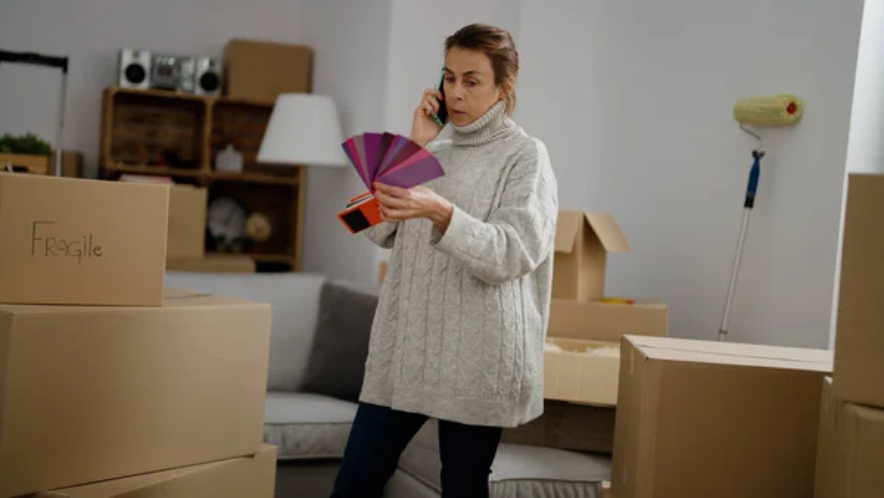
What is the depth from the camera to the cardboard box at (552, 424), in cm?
261.1
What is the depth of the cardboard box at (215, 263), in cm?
454.3
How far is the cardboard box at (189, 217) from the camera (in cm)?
451.6
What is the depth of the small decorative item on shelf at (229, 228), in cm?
541.0
